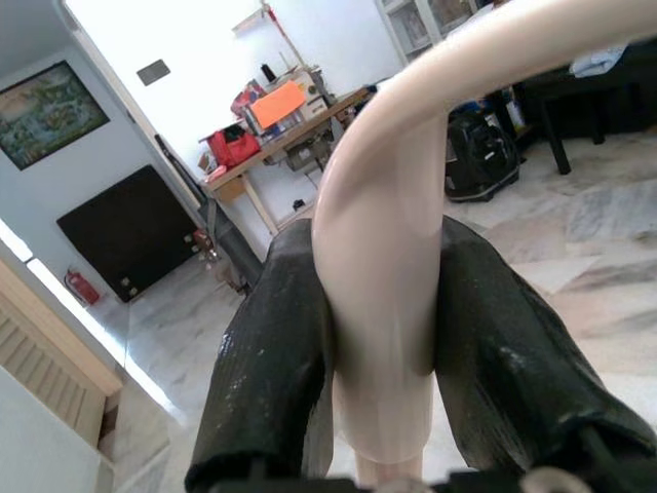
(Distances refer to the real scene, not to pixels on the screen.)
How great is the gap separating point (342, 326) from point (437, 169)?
3.1 centimetres

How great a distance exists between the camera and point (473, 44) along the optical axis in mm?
64

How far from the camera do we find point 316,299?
0.229 feet

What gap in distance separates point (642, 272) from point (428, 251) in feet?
4.340

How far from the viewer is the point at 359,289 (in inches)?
2.67

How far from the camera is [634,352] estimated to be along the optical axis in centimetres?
93.6

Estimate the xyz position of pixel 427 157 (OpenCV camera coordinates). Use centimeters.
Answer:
(1.4, -1.2, 6.1)

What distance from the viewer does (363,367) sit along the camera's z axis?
7.8 cm

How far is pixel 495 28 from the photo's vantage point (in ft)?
0.208

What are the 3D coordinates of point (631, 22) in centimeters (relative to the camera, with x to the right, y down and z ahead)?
(4.8, -3.5, 6.7)

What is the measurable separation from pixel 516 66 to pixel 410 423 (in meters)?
0.075

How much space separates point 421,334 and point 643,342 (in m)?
1.141

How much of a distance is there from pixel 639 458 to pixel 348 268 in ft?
0.175

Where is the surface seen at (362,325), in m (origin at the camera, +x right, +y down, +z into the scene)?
(0.006, 0.015, 0.072)

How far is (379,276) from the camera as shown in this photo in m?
0.066

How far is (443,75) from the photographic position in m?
0.068

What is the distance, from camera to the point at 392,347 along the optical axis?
0.247 feet
